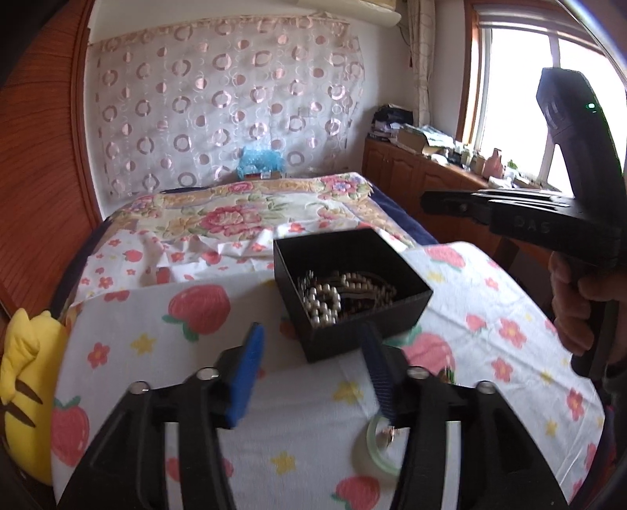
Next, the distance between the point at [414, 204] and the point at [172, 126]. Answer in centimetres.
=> Around 197.6 cm.
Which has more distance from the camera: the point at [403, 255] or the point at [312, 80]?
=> The point at [312, 80].
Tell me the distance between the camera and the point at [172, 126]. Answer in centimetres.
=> Around 140.3 cm.
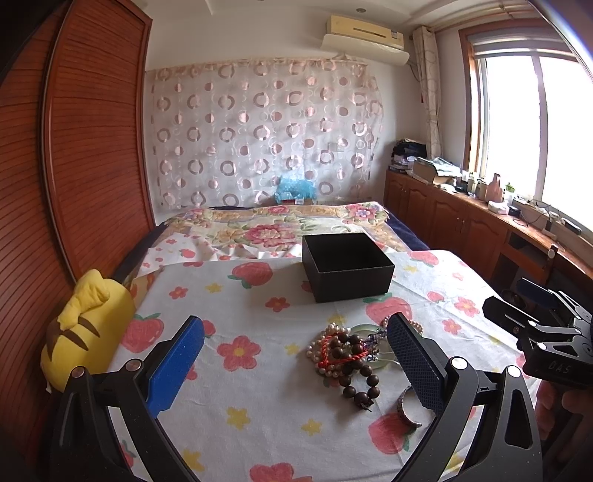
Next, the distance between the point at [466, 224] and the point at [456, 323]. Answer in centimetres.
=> Around 135.4 cm.
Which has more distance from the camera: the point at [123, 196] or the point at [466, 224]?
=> The point at [466, 224].
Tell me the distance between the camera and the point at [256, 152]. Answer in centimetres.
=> Around 196.9 cm.
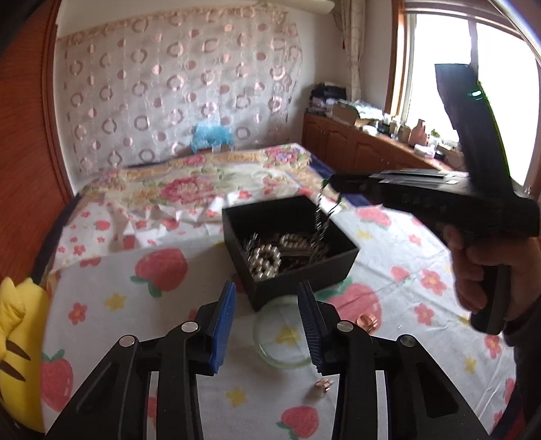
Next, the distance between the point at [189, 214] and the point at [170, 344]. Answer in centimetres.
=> Around 79.2 cm.
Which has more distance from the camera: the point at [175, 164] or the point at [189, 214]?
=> The point at [175, 164].
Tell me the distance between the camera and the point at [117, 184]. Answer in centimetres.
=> Around 96.3 cm.
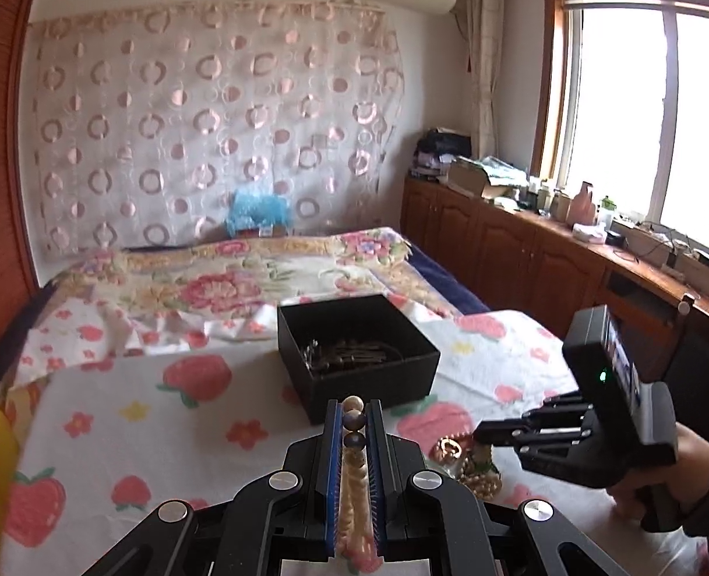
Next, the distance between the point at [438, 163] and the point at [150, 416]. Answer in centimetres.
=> Around 221.8 cm.
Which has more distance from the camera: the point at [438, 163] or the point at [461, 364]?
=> The point at [438, 163].
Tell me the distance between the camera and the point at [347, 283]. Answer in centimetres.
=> Around 123.2 cm.
